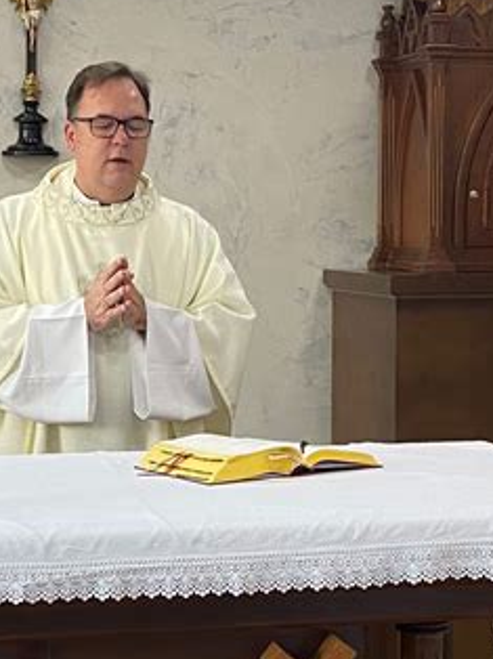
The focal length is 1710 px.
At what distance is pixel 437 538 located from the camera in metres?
2.59

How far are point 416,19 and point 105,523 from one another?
9.71 ft

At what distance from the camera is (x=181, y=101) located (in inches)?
207

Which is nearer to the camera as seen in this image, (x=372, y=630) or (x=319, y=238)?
(x=372, y=630)

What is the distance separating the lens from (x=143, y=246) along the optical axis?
411 cm

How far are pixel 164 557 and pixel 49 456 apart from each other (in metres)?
0.82

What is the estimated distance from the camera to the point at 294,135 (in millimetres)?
5359

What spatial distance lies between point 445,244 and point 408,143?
0.41 metres

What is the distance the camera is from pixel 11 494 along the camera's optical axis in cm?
278

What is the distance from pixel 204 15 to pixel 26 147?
698 millimetres

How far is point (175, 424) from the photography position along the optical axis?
159 inches

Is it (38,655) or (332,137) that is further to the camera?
(332,137)

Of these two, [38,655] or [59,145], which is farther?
[59,145]

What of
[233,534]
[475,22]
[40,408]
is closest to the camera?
[233,534]

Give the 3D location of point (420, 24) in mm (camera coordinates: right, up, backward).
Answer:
(510, 895, -5047)

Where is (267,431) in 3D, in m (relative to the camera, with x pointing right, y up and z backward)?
(0.07, -0.33, -5.45)

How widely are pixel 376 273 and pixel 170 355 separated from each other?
4.38ft

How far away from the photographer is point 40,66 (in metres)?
5.15

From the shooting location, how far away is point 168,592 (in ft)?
8.08

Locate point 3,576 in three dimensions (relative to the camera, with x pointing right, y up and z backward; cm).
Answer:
(-35, -35, -241)

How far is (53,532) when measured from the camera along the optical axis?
245 cm

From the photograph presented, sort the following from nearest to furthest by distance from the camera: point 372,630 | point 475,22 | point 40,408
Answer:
point 372,630 < point 40,408 < point 475,22

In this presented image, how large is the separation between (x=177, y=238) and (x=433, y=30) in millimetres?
1224
